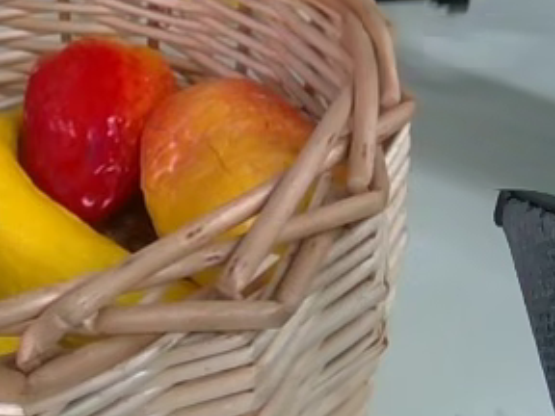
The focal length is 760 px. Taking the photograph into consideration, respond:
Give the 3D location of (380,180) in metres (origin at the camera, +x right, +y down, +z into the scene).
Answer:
(0.019, -0.005, 0.146)

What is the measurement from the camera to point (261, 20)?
0.793ft

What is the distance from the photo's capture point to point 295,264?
131 millimetres

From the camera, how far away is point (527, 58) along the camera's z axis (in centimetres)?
38.5

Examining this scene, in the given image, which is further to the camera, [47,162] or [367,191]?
[47,162]

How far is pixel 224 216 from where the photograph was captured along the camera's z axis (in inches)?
4.96

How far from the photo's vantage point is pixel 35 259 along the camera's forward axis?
8.06 inches

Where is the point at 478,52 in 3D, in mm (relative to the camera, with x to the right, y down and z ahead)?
(97, -76, 385)

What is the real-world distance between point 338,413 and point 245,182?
2.28 inches

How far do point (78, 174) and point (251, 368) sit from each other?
0.124 m

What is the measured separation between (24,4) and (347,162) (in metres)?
0.169

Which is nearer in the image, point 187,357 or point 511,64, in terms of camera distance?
point 187,357

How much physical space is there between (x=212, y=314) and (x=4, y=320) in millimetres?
31

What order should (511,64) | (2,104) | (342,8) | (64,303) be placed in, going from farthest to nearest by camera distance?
1. (511,64)
2. (2,104)
3. (342,8)
4. (64,303)

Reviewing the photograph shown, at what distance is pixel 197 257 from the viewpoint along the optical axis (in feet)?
0.406

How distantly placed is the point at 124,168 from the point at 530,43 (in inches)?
9.70

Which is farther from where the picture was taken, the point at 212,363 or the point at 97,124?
the point at 97,124

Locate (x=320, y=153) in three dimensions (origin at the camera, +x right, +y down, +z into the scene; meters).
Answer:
(0.007, -0.010, 0.139)

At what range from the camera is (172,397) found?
0.422 feet

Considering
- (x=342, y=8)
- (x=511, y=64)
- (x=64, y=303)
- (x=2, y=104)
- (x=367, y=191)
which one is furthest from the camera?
(x=511, y=64)

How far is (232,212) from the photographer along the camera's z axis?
127mm

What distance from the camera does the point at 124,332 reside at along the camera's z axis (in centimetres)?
11.7

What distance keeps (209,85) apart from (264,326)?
0.380ft
